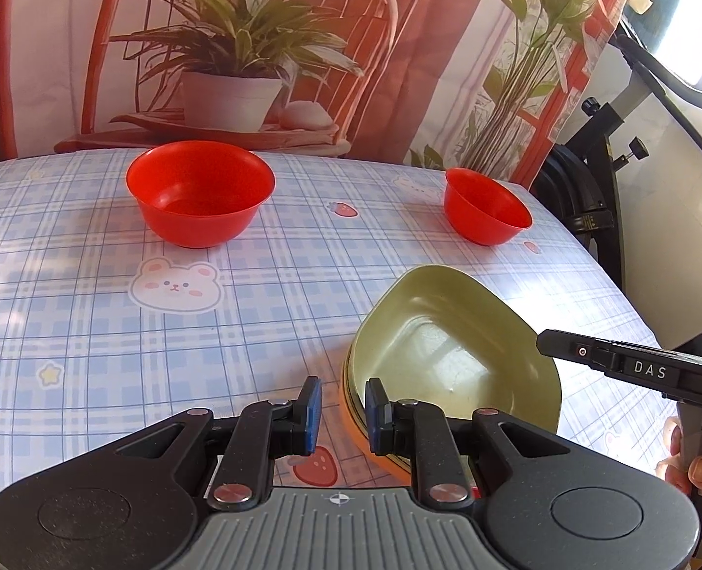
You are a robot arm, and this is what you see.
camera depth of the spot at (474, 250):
39.8 cm
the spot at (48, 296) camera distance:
19.1 cm
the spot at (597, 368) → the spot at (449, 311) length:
11.3 cm
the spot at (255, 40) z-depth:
38.9 cm
